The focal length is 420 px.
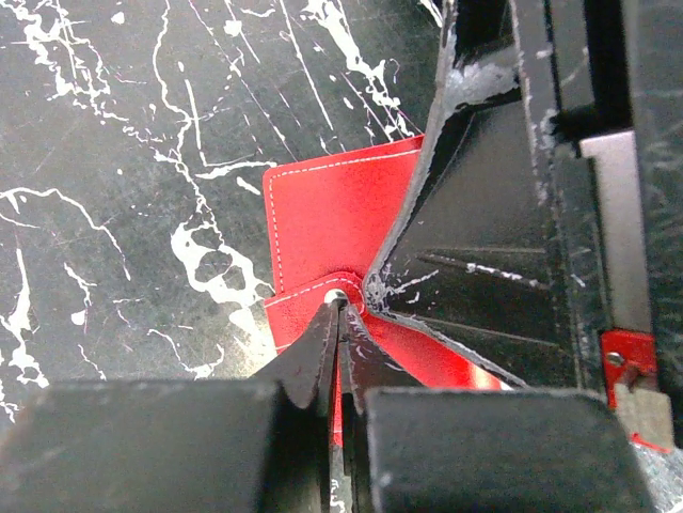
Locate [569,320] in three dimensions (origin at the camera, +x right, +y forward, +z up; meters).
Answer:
(0.036, 0.066, -0.009)

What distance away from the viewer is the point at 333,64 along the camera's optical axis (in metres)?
0.166

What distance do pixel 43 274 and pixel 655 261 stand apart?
0.207 metres

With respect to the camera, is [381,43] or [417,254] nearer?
[417,254]

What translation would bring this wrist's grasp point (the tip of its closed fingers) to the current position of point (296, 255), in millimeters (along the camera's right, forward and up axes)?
(-16, 9, 21)

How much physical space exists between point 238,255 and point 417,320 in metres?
0.083

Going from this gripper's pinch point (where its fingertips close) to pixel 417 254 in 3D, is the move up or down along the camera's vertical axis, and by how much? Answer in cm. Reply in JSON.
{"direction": "up", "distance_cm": 2.1}

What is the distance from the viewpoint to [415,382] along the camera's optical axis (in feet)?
0.271

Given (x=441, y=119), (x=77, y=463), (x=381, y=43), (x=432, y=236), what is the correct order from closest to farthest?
(x=77, y=463) → (x=441, y=119) → (x=432, y=236) → (x=381, y=43)

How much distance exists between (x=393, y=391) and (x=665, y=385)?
4.4 cm

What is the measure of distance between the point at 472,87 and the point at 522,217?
28mm

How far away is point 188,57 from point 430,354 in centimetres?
15.2

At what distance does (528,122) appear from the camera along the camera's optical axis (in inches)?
2.41

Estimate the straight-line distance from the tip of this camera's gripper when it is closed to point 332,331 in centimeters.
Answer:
3.6

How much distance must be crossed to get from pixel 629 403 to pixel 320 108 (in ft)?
0.470

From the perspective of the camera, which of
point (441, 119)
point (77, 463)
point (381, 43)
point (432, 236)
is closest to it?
point (77, 463)

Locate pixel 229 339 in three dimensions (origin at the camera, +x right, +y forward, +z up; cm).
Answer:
(-4.6, 17.0, -3.2)

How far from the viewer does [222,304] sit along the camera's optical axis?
0.557 ft

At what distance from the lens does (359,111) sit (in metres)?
0.165

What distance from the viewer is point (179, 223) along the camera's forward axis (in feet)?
0.560

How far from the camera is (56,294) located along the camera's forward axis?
0.174 m

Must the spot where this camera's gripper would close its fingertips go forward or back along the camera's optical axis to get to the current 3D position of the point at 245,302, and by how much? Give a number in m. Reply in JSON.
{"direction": "forward", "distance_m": 0.020}

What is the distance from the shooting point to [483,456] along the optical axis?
31 millimetres

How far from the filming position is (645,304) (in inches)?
2.27

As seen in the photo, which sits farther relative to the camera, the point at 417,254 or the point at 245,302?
the point at 245,302

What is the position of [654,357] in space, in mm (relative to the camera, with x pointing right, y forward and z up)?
(42, 55, -13)

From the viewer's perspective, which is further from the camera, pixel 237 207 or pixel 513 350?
pixel 237 207
